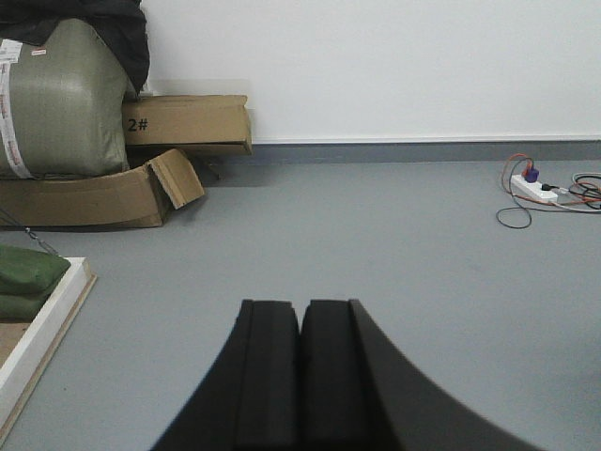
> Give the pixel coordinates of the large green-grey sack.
[55, 99]
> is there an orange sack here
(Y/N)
N
